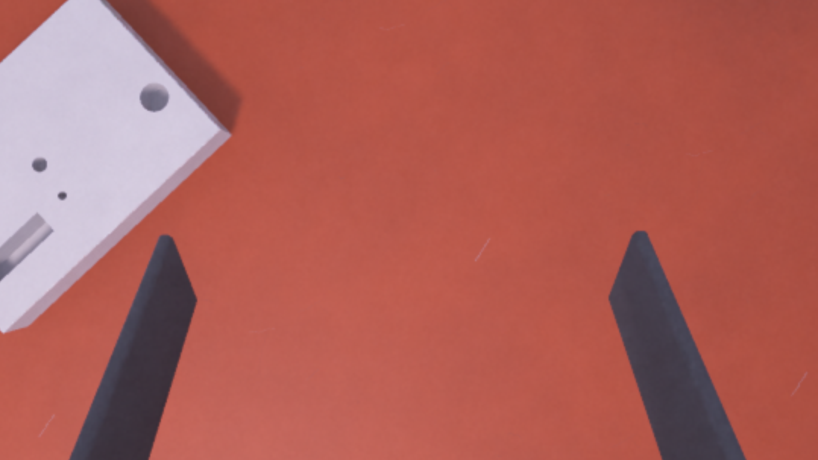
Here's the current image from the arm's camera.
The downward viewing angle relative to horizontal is 89 deg.
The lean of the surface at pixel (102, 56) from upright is 90 deg.
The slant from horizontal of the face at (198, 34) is 0 deg.
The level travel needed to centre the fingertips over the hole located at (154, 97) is 5 in.
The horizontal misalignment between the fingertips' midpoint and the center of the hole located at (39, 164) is 7 in.
